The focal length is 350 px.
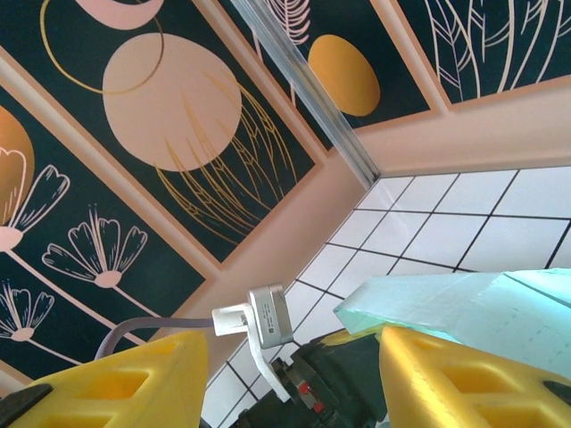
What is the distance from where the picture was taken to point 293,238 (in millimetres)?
782

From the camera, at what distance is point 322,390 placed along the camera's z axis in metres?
0.22

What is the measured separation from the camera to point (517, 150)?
0.55 meters

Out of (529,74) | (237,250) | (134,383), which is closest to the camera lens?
(134,383)

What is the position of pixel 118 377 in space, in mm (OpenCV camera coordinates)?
(-34, 33, 71)

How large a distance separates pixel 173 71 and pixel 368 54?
0.36m

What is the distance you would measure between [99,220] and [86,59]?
0.893ft

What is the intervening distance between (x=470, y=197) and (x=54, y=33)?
0.71 m

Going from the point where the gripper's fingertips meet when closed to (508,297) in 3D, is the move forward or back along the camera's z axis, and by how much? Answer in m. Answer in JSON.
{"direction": "forward", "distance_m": 0.047}

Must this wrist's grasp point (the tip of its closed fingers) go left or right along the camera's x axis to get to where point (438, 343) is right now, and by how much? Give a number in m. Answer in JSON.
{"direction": "right", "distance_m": 0.032}

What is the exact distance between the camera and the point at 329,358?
0.793 ft

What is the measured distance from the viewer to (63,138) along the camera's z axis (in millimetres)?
578

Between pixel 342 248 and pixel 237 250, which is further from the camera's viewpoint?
pixel 237 250

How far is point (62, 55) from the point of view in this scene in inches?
22.42

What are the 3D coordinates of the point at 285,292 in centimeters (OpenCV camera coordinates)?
(0.1, 14.7, 69.0)

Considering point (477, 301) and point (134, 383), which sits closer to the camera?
point (134, 383)

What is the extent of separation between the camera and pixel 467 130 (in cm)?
59.0

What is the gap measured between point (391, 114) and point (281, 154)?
23.8 cm

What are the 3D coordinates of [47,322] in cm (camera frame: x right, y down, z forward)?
(-39.5, 17.4, 58.0)

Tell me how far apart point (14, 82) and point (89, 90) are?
102 millimetres

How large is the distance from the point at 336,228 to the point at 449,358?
68.8 centimetres

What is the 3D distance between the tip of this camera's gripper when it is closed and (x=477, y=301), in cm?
9.2

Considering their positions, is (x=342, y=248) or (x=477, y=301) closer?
(x=477, y=301)

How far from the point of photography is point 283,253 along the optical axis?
770 mm

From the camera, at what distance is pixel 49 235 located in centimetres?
57.5

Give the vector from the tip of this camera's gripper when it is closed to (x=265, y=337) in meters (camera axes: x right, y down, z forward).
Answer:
(-0.015, 0.045, 0.141)

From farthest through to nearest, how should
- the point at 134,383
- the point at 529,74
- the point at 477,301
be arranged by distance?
the point at 529,74, the point at 477,301, the point at 134,383
